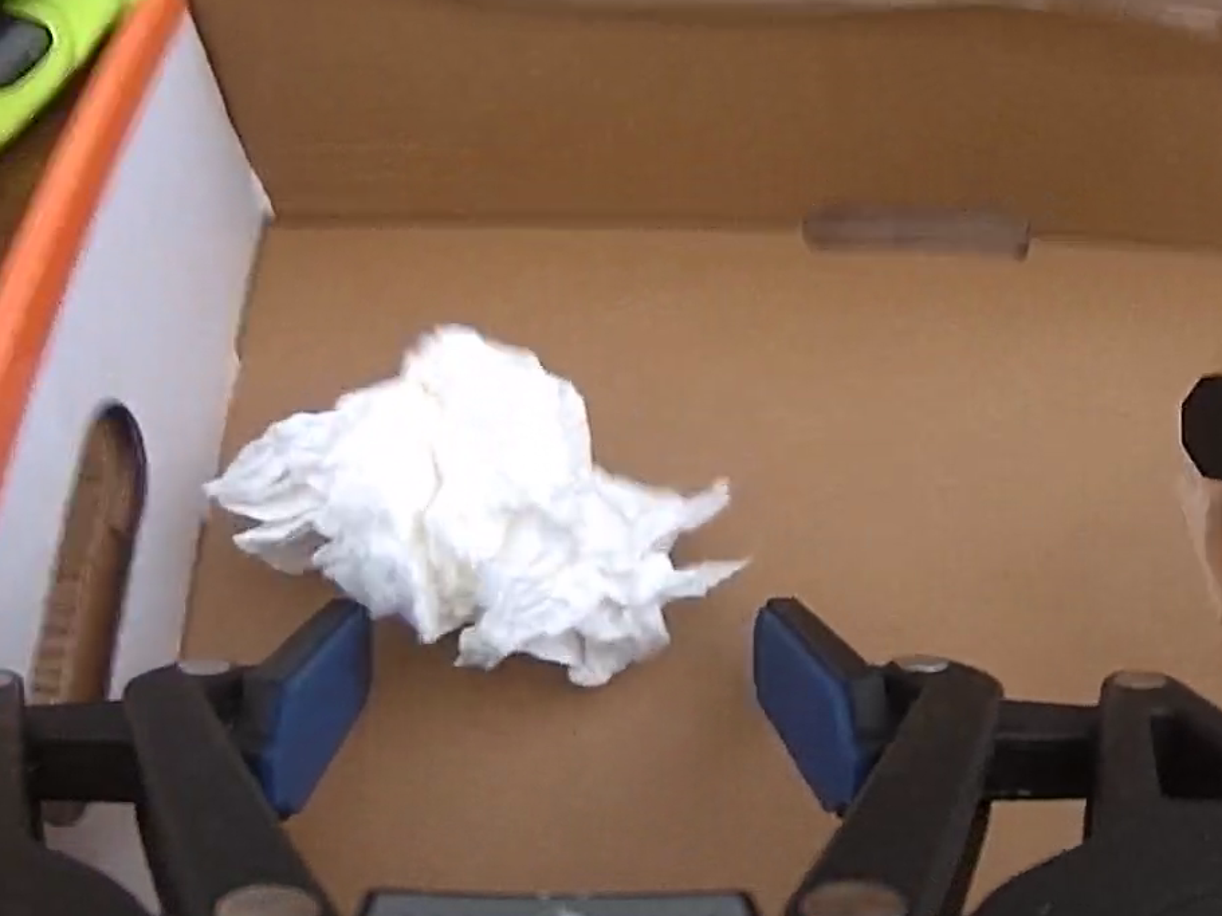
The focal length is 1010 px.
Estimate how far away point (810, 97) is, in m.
0.195
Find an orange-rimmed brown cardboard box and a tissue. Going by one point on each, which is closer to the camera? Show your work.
Orange-rimmed brown cardboard box: pixel (754, 211), depth ≈ 22.3 cm
Tissue: pixel (455, 502), depth ≈ 15.0 cm
Comparison: 15.0 < 22.3
Closer: tissue
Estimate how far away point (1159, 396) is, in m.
0.204
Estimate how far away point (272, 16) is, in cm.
18.1
